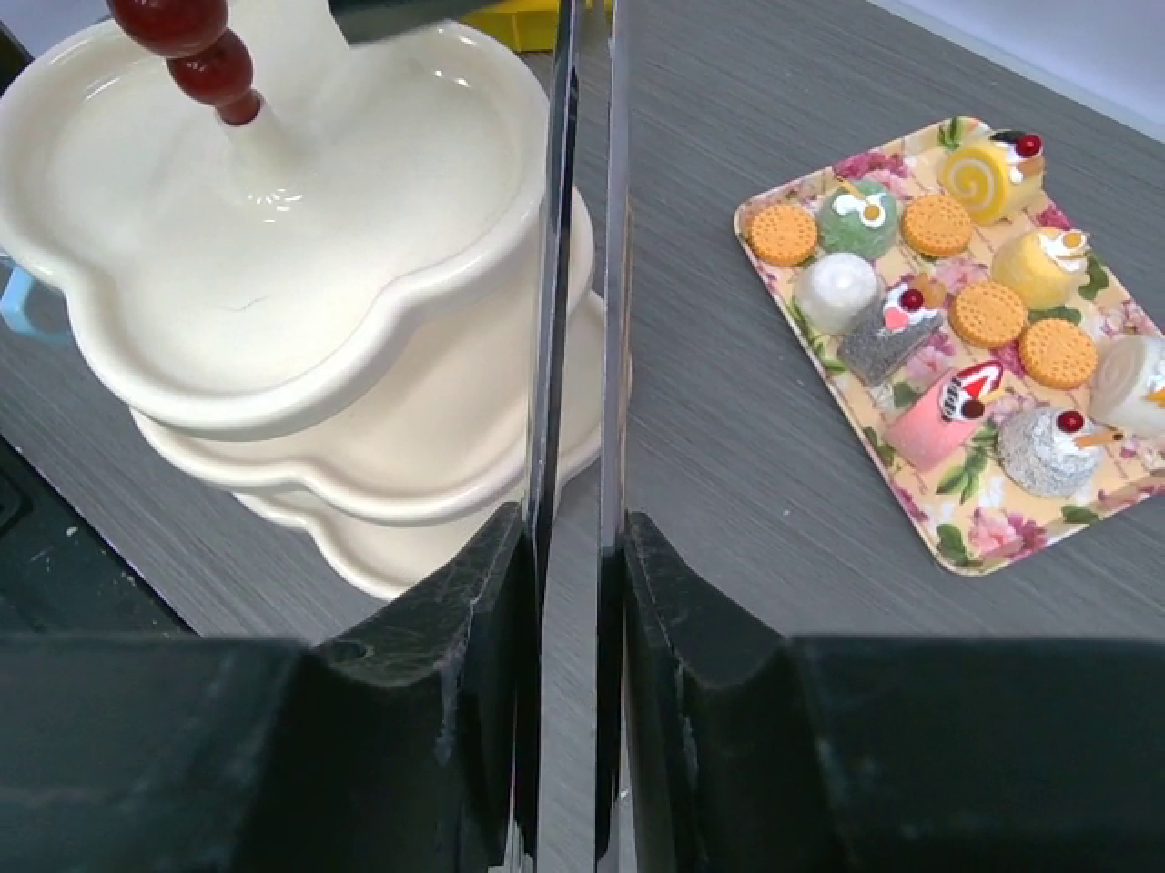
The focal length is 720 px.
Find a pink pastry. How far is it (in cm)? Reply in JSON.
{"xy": [943, 419], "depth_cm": 40.9}
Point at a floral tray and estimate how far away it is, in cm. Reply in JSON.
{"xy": [972, 517], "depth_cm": 43.8}
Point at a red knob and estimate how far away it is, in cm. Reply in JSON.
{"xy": [208, 59], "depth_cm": 20.6}
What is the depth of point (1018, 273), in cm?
47.1
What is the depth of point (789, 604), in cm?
43.0
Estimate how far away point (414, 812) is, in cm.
5.4
